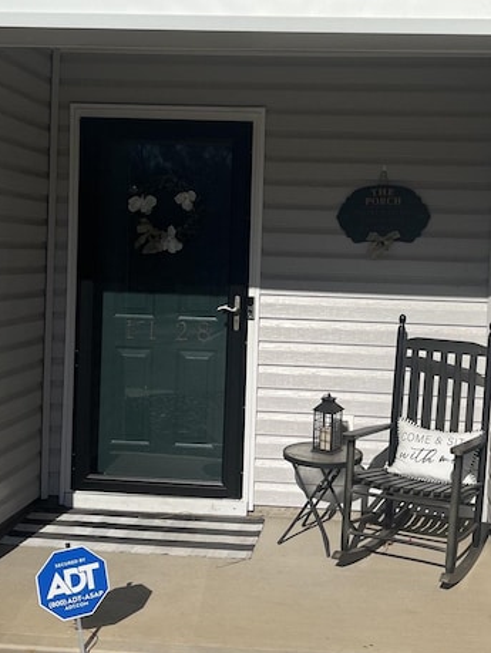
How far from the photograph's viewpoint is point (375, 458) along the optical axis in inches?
174

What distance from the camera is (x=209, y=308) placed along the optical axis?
14.8ft

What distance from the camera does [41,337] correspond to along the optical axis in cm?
458

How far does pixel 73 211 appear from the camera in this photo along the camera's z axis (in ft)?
14.9

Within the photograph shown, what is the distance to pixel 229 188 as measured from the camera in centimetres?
447

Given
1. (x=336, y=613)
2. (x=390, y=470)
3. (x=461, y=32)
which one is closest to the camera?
(x=461, y=32)

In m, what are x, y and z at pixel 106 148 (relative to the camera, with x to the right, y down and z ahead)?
(-0.70, -0.90, 4.54)

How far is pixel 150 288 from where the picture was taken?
4554mm

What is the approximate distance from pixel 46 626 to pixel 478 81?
119 inches

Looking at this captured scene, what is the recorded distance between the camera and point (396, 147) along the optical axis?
431cm

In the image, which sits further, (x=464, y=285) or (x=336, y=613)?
(x=464, y=285)

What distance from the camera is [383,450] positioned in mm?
4477

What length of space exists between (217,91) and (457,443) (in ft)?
6.69

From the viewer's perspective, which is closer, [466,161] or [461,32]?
[461,32]

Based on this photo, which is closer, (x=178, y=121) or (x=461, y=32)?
(x=461, y=32)

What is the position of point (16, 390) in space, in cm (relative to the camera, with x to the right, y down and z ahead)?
(-107, 29, 428)

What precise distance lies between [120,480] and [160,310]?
0.87 meters

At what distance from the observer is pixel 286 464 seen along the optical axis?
177 inches

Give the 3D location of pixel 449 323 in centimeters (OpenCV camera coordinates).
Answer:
(100, -2, 437)

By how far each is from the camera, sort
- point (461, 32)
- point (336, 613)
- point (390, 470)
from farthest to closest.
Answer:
point (390, 470)
point (336, 613)
point (461, 32)

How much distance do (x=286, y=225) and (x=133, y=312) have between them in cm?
90

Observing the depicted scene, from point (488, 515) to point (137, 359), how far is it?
6.21 feet

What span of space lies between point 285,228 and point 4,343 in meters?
1.43
